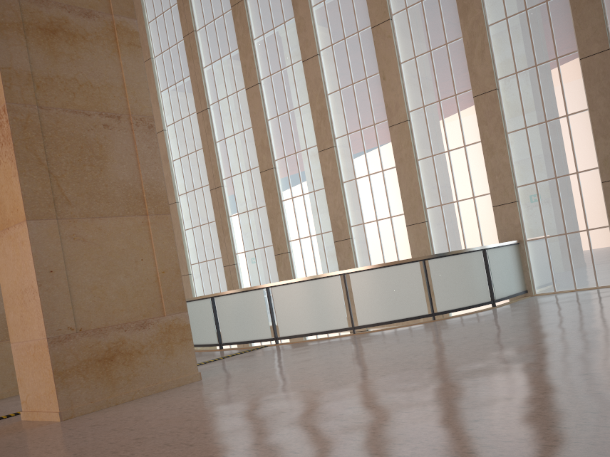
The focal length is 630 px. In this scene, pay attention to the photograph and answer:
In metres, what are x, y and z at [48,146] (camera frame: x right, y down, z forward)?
(-4.62, -1.46, 11.67)

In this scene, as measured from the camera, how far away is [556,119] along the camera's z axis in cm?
1848

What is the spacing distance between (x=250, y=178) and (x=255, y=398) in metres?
18.3

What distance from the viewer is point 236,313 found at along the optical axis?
1878 centimetres

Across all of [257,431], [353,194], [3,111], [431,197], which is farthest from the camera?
[353,194]

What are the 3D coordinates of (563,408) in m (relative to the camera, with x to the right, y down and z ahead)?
(2.51, 1.74, 5.94)

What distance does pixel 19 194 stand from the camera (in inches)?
439

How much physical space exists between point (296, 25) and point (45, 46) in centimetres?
1421

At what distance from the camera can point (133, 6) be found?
44.8 feet

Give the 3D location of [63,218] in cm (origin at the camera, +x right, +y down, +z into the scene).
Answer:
(-437, -18, 1160)

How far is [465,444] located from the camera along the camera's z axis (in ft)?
17.5

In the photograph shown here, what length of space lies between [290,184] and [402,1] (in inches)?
315

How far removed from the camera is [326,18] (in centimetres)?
2399

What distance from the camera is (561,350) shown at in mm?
9024

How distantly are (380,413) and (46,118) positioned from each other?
27.4 feet

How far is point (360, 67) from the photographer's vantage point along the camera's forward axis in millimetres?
23035

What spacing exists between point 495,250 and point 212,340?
29.9ft

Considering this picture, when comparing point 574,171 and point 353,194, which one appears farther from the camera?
point 353,194

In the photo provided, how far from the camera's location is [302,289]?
57.3 ft

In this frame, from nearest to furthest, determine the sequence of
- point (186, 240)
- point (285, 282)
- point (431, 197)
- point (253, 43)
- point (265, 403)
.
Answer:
point (265, 403) < point (285, 282) < point (431, 197) < point (253, 43) < point (186, 240)

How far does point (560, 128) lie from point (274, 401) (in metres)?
13.4

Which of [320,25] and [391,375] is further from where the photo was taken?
[320,25]
